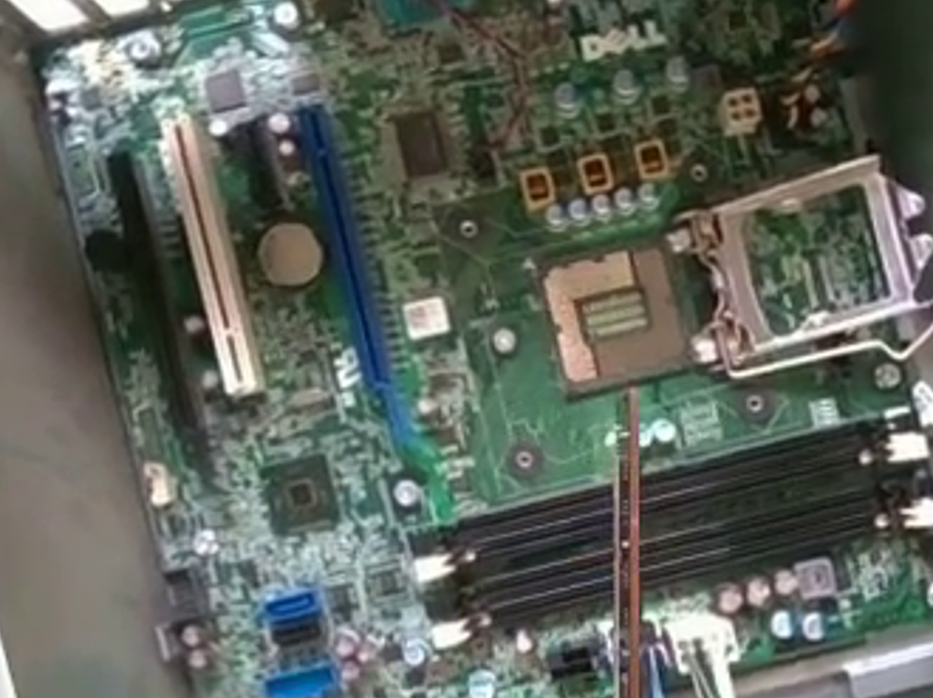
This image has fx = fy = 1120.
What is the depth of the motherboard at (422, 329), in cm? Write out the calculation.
True span ~ 24.4 cm
Endpoints: (120, 394), (892, 229)
Span in the image = sqrt((892 - 120)**2 + (394 - 229)**2) = 789 px
Distance = focal length * true span / span in the image = 1120 * 24.4 / 789 = 34.6 cm
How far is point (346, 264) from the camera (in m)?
0.345
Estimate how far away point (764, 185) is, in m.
0.352
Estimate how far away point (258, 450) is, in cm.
35.5
